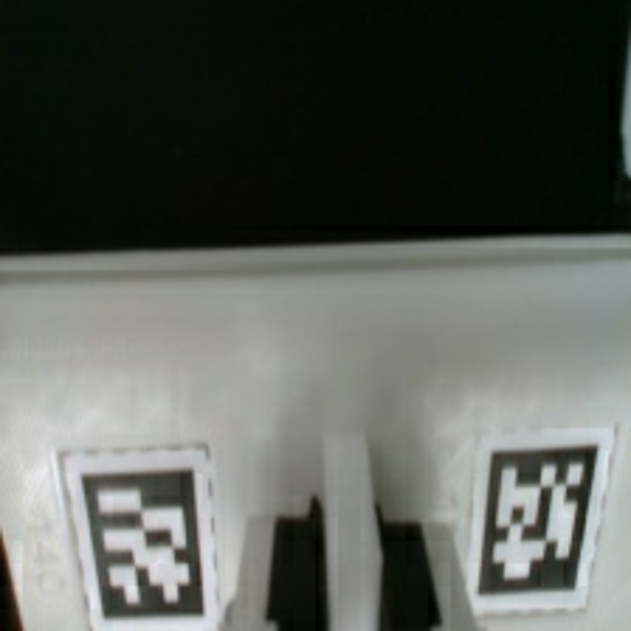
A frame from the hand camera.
- checking depth order, the surface at x=333, y=314 or the surface at x=29, y=60 nearer the camera? Answer in a sentence.
- Weighing the surface at x=333, y=314 against the surface at x=29, y=60 for camera distance, the nearer is the surface at x=333, y=314.
- Find the depth of the surface at x=559, y=190. Tell me briefly.
- The depth of the surface at x=559, y=190 is 10.6 cm.
- Can you tell how far the surface at x=209, y=43 is from the camera? Answer in a sentence.
- The surface at x=209, y=43 has a depth from the camera of 9.7 cm.
- Please report the distance between the lens and the surface at x=266, y=432. Answer in a sentence.
- The surface at x=266, y=432 appears at a camera distance of 8.0 cm.
- How much distance separates the camera from the surface at x=471, y=581? Answer in a sentence.
- The z-distance from the camera to the surface at x=471, y=581 is 8.7 cm.
- What's the distance to the surface at x=446, y=519 from the camera position? Answer in a sentence.
- From the lens, the surface at x=446, y=519 is about 8.4 cm away.
